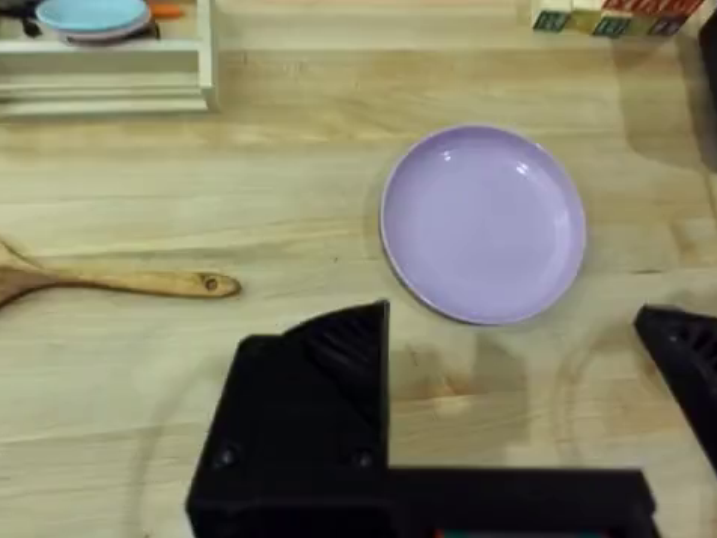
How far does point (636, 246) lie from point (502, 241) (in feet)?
0.415

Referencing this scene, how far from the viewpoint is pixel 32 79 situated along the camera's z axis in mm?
465

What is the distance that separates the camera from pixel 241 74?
498 millimetres

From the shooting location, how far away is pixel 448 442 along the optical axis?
428 millimetres

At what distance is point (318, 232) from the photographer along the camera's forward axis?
1.526ft

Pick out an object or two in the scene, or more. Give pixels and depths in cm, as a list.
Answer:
- plate (484,222): 47.4 cm

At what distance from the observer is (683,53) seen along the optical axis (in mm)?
539

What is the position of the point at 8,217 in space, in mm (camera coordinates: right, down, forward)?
(-276, -40, 451)

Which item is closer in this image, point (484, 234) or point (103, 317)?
point (103, 317)

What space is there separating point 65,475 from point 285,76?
36.6 cm

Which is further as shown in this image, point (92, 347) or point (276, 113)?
point (276, 113)

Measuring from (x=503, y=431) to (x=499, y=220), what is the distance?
0.178 m

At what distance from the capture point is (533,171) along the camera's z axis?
1.583 ft

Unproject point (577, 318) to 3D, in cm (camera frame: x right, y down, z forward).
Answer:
(18.9, 4.3, 46.1)

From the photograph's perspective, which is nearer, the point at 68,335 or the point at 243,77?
the point at 68,335

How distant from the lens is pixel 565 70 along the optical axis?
20.65 inches

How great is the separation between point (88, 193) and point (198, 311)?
5.25 inches

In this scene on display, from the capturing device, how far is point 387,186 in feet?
1.483
